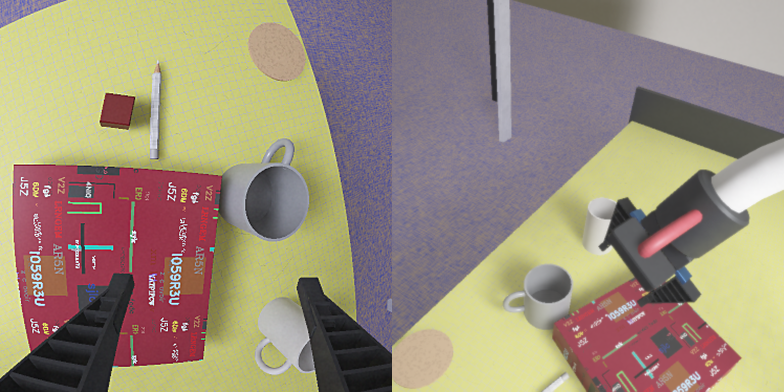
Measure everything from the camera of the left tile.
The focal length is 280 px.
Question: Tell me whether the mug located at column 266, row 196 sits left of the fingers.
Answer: no

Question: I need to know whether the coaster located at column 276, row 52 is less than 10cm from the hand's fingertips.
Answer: no

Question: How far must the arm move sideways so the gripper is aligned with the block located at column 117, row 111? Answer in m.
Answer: My estimate is 0.102m left.

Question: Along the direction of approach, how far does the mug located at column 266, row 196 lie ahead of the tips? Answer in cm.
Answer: About 24.1cm, forward only.

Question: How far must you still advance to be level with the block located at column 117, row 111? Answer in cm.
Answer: 18.7cm along the approach axis.

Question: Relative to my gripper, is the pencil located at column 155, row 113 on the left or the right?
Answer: Going by the photo, left.

